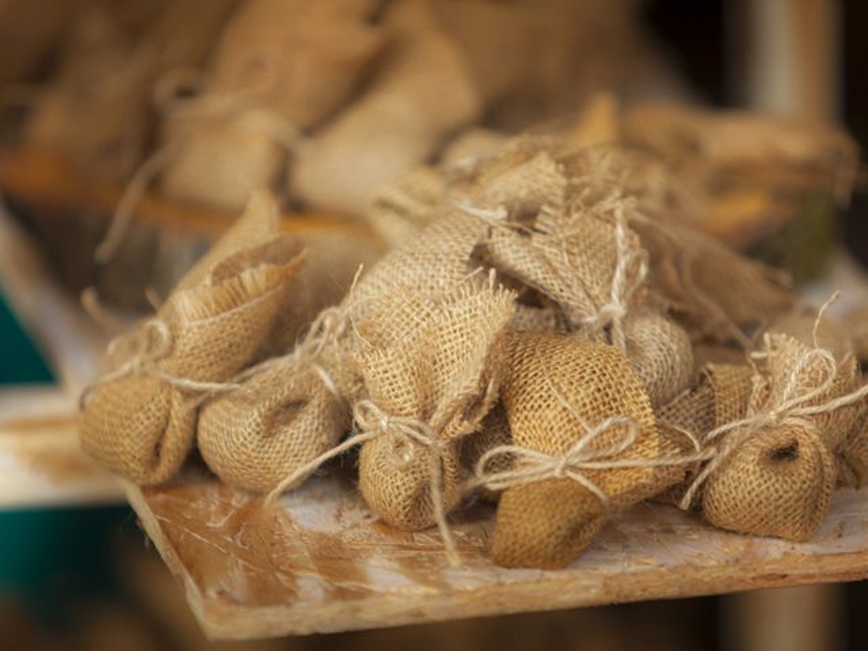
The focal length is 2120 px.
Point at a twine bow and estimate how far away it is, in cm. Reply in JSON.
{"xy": [209, 389], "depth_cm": 82.6}
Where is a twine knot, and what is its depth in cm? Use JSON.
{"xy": [574, 455], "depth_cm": 75.0}
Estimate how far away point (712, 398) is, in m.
0.814
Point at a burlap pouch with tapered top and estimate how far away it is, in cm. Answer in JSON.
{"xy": [324, 366], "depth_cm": 81.9}
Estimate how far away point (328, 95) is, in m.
1.136
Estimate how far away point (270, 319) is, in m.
0.839
